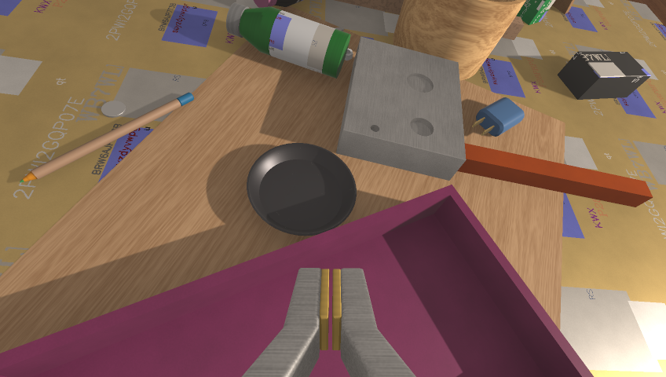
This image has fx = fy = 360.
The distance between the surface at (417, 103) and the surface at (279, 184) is 15.0cm.
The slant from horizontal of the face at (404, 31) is 87 deg.
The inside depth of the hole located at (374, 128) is 0.6cm.
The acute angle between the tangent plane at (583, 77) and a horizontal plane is 90 deg.
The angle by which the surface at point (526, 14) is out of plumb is 0 deg.
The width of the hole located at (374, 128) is 0.8cm.
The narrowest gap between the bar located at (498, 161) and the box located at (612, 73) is 13.2cm.
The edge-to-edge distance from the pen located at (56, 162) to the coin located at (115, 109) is 1.5cm.
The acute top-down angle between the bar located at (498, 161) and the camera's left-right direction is 6 deg.
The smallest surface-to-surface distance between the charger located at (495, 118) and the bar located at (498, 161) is 2.8cm.
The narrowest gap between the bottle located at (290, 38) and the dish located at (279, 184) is 9.4cm.
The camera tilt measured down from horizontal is 55 deg.
